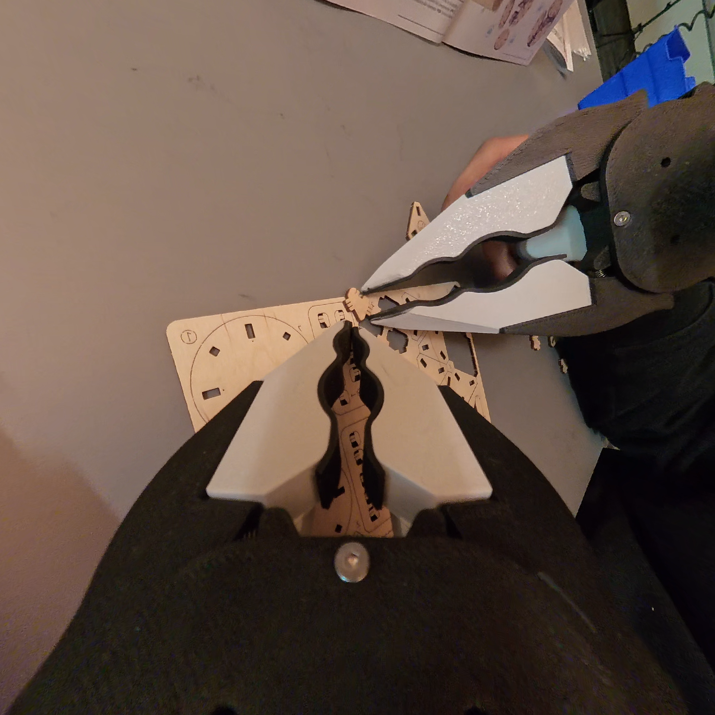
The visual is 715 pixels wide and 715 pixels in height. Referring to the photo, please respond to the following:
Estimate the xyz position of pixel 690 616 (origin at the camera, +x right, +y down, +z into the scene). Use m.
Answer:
(0.270, 0.209, 0.243)

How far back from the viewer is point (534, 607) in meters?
0.04

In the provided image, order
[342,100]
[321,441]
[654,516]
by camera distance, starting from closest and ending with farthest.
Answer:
[321,441]
[342,100]
[654,516]

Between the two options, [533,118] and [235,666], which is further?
[533,118]

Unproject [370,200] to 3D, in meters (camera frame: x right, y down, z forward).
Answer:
(0.008, -0.092, 0.176)

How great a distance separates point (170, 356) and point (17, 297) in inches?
1.64

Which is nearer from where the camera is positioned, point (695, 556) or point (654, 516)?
point (695, 556)

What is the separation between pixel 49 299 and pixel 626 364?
380mm

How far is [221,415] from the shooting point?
8.4cm

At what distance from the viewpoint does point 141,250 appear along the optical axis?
0.11 meters

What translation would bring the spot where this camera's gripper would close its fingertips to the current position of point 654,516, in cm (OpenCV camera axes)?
(28.2, 16.6, 13.3)

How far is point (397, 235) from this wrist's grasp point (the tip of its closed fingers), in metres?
0.07

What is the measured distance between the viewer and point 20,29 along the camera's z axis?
3.68 inches

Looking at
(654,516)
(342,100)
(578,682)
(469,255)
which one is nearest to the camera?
(578,682)

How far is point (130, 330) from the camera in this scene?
0.10 m

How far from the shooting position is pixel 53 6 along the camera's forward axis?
9.9cm

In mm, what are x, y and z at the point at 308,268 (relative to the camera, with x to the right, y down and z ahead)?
(-24, -44, 147)

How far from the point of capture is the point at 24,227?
0.09 metres

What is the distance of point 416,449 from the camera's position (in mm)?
75

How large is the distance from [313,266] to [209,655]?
0.14 meters

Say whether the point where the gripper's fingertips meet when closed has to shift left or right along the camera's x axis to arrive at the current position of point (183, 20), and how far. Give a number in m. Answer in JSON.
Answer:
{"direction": "left", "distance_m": 0.071}

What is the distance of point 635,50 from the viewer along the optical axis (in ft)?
11.97

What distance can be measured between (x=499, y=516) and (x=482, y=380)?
0.18m

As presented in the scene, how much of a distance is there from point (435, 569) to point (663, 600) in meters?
0.36

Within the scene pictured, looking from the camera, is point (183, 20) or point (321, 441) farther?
point (183, 20)

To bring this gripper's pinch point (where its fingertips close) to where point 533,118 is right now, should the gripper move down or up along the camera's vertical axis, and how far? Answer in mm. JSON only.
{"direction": "up", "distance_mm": 254}

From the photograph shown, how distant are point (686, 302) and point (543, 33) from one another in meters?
0.31
